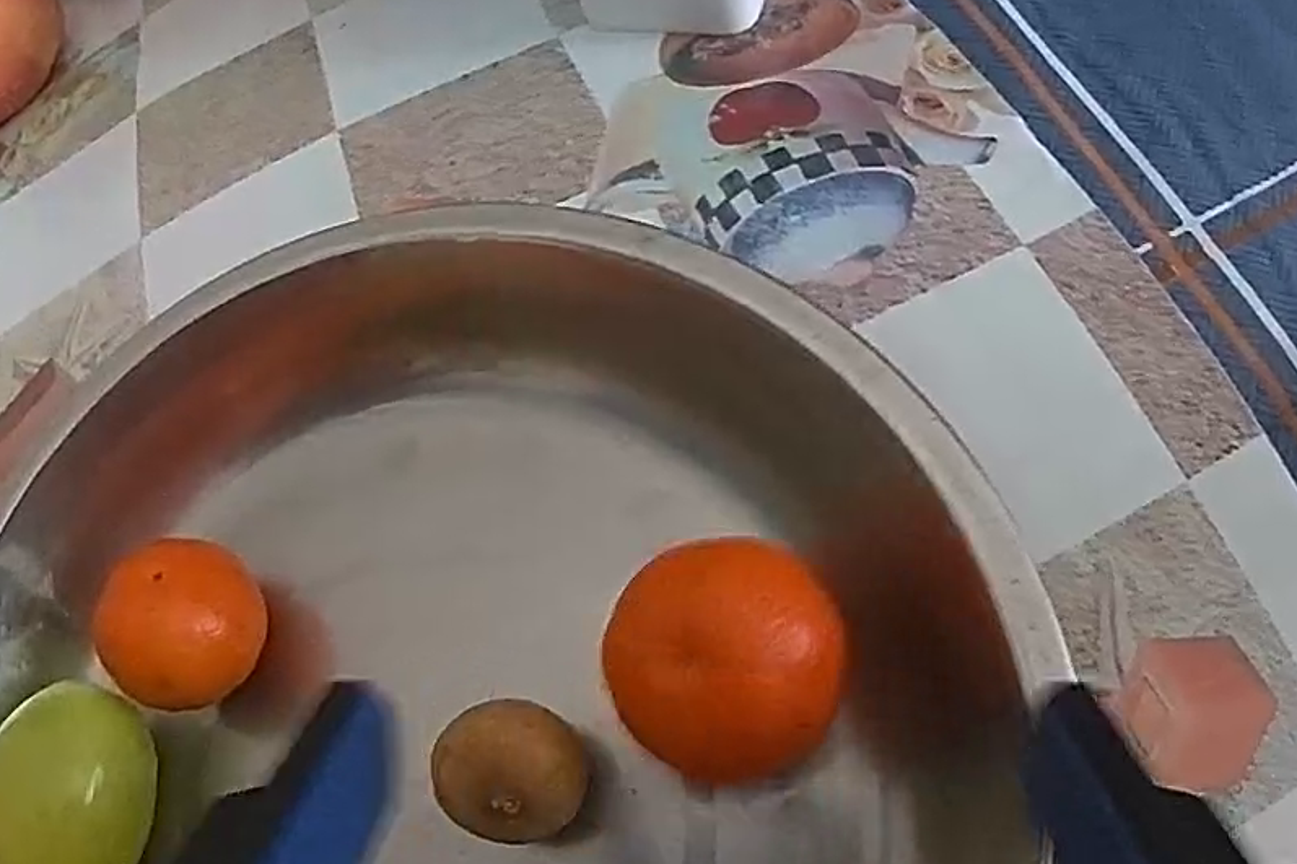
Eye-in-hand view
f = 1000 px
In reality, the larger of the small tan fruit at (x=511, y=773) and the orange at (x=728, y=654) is the orange.
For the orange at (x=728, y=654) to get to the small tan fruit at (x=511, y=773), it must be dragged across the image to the left.
